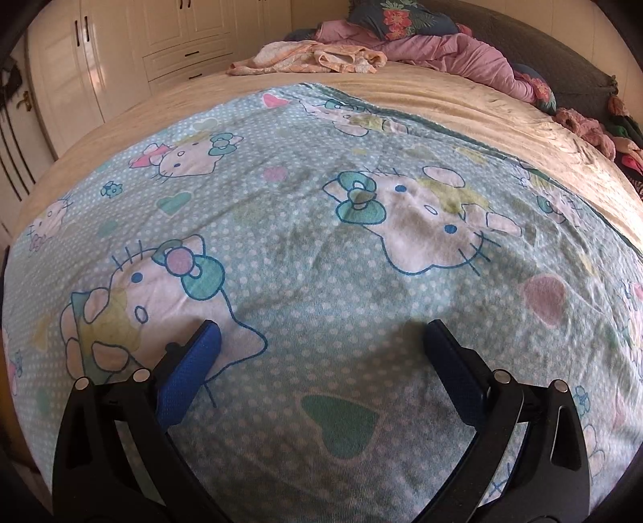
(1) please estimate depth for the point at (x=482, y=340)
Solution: The depth is 89 millimeters.
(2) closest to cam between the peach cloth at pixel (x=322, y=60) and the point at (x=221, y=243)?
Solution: The point at (x=221, y=243), it seems.
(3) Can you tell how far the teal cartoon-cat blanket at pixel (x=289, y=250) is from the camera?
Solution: It's 123 millimeters away.
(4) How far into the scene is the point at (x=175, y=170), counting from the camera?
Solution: I'd estimate 174 millimeters.
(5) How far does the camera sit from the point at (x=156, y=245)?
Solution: The depth is 120 millimeters.
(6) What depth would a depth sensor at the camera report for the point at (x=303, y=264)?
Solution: Maybe 117 millimeters.
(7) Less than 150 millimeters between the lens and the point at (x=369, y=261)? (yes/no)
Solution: Yes.
